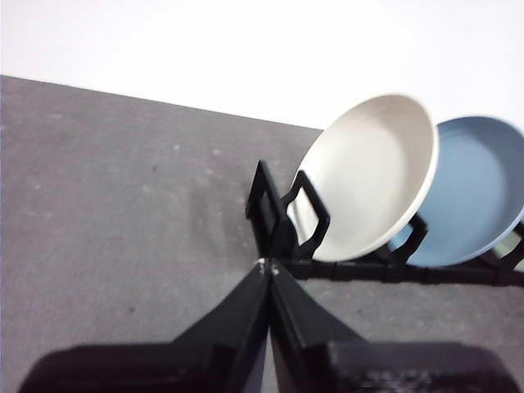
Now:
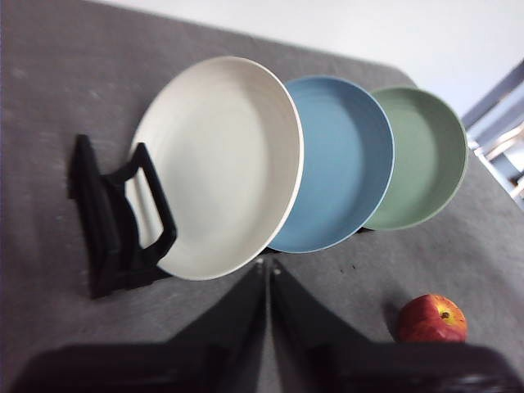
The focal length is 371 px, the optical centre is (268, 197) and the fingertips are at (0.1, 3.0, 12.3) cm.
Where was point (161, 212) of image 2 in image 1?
[317, 209]
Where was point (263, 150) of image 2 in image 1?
[402, 163]
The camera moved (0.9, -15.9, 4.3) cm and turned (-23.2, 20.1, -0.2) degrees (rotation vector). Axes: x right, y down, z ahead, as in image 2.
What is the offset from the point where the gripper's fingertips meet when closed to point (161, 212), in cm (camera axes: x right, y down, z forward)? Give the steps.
Match in image 1: (317, 209)
Lens distortion: small
With the camera's turn undone = (317, 209) rotated by (23.2, -20.1, 0.2) degrees = (182, 49)
Parallax in y = 49 - 212 = -163 px
Pixels from centre = 49 - 197 = -148 px
Depth = (focal length * move down - pixels from centre * move ahead) / parallax = (371 * (-15.9) - (-148) * 4.3) / (-163) = (-5898.9 - (-636.4)) / (-163) = -5262.5 / (-163) = 32.3 cm
Right of the camera = (x - centre x) * depth / focal length = (161 - 268) * 32.3 / 371 = -9.3 cm
Down from the camera = (y - centre y) * depth / focal length = (212 - 197) * 32.3 / 371 = 1.3 cm
Offset = (right, down, depth) - fingertips = (-9.3, 1.3, 32.3) - (0.1, 3.0, 12.3) = (-9.4, -1.7, 20.0) cm
Is that point where the fingertips would close? no
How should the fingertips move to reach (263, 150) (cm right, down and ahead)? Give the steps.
Match in image 1: (402, 163)
Lens distortion: small
With the camera's turn undone = (402, 163) rotated by (23.2, -20.1, 0.2) degrees = (273, 3)
Parallax in y = 3 - 150 = -147 px
Pixels from centre = 3 - 197 = -194 px
Depth = (focal length * move down - pixels from centre * move ahead) / parallax = (371 * (-15.9) - (-194) * 4.3) / (-147) = (-5898.9 - (-834.2)) / (-147) = -5064.7 / (-147) = 34.5 cm
Right of the camera = (x - centre x) * depth / focal length = (263 - 268) * 34.5 / 371 = -0.5 cm
Down from the camera = (y - centre y) * depth / focal length = (150 - 197) * 34.5 / 371 = -4.4 cm
Offset = (right, down, depth) - fingertips = (-0.5, -4.4, 34.5) - (0.1, 3.0, 12.3) = (-0.6, -7.4, 22.2) cm
Is that point where the fingertips would close? no
